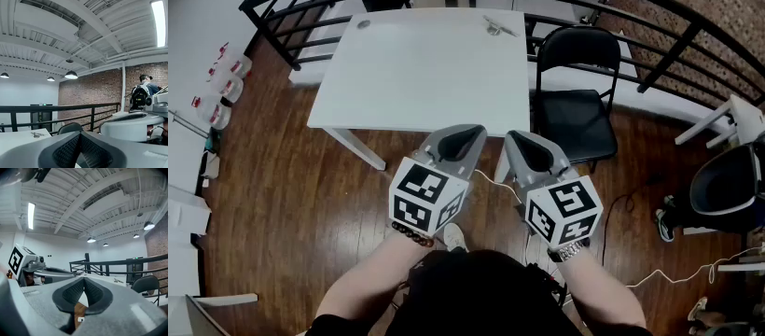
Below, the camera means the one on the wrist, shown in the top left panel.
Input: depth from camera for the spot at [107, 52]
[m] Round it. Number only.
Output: 2.8
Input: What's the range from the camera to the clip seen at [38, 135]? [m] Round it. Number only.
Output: 0.5
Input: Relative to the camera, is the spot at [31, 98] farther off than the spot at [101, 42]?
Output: yep
